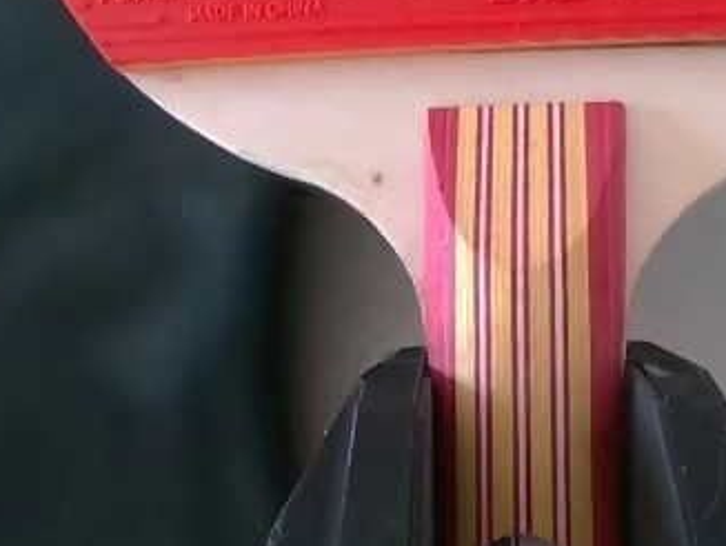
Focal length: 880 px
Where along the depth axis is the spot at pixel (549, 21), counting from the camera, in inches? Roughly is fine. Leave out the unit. 4
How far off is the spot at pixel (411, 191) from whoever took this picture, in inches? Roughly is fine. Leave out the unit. 4
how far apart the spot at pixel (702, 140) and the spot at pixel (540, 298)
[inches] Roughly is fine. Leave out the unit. 1
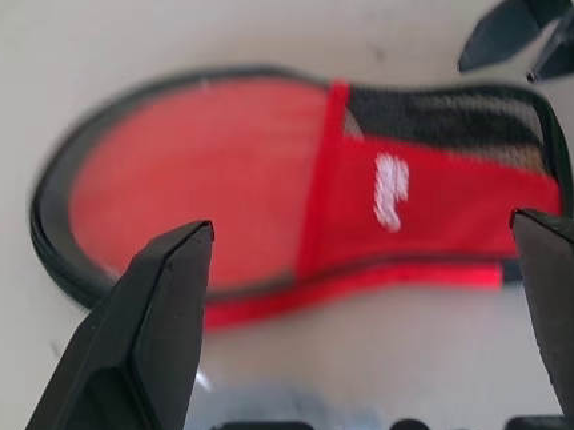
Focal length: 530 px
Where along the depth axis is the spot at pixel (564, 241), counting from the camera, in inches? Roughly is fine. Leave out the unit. 4
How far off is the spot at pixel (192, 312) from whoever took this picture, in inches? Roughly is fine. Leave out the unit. 4
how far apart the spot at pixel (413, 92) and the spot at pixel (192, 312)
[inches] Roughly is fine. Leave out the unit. 10
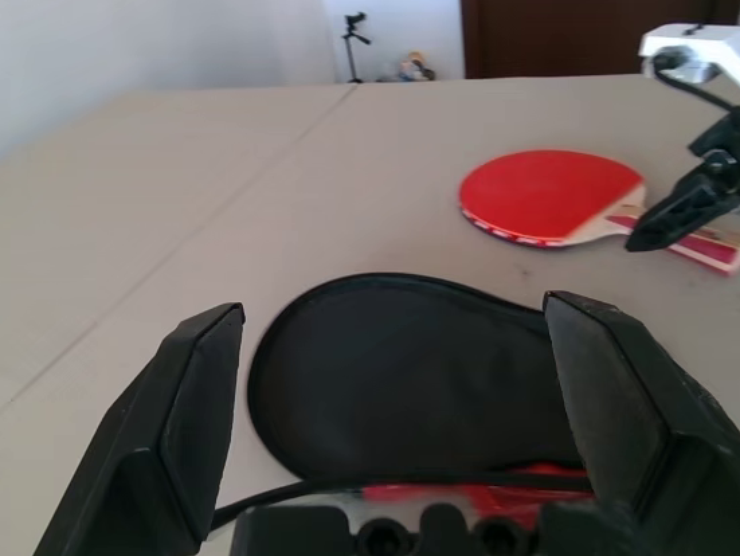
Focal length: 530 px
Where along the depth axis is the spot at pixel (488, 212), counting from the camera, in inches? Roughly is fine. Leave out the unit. 20
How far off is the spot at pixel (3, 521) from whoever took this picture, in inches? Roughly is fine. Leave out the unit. 13
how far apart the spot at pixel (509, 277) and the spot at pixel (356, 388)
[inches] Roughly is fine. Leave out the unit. 7
